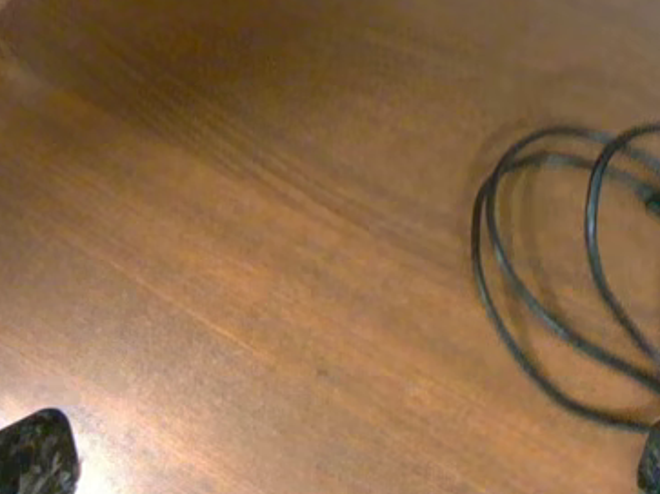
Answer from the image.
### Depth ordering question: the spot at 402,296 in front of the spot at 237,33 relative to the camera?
Yes.

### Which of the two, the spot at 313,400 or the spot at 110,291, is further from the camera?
spot at 110,291

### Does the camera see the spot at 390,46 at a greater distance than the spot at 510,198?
Yes.

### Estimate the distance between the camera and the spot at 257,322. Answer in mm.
394

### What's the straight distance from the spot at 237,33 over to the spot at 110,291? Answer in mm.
229

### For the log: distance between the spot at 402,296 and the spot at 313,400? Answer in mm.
85

